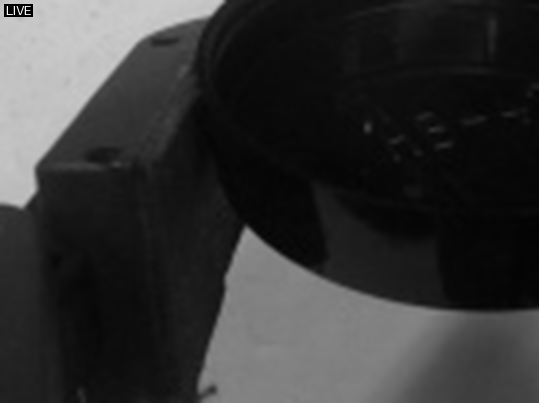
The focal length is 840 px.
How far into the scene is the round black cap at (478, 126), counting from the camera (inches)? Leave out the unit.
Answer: 4
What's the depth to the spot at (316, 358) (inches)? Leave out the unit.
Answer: 5
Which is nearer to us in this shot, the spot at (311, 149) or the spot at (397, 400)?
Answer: spot at (311, 149)
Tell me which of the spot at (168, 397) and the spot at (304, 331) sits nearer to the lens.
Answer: spot at (168, 397)
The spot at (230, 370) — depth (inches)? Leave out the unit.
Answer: 5
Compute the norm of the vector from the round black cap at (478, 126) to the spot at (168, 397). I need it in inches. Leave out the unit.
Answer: 2
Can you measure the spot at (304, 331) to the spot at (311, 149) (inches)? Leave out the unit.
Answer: 2
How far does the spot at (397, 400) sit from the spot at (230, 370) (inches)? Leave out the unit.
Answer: 1
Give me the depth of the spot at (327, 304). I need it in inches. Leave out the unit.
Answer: 5
